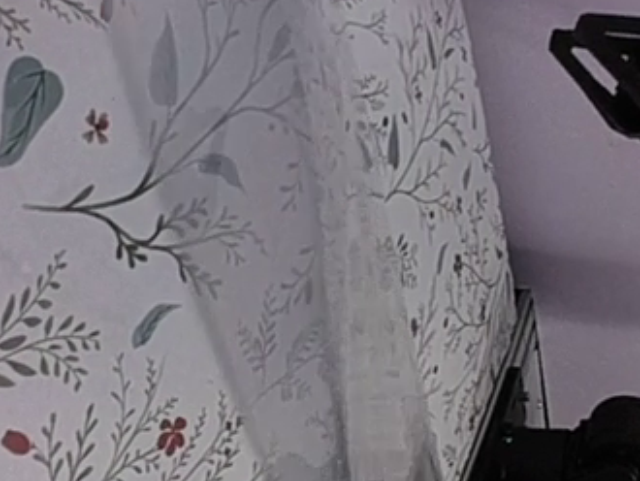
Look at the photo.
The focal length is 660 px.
**closest to cam between the spot at x=604, y=231 and the spot at x=66, y=412?**
spot at x=66, y=412

**How far is the spot at x=483, y=439 from me, looking through this camera, in meters? Just the number.**
0.524

**Please report the distance between the lens and the spot at x=189, y=350. In meters, please. Just the number.**
0.222

**What's the length of the vector from the spot at x=189, y=350 to the spot at x=483, y=439, in meters? Just the number.**
0.375

**Checking: how far is the spot at x=520, y=109 from my camera right now, in meters? Just the number.**
0.601

**How far are the spot at x=520, y=109 and the spot at x=450, y=171 from each other, in meters? Just the number.**
0.173

**The spot at x=604, y=231 to the spot at x=80, y=169, how far, in meters? Just the number.**
0.570

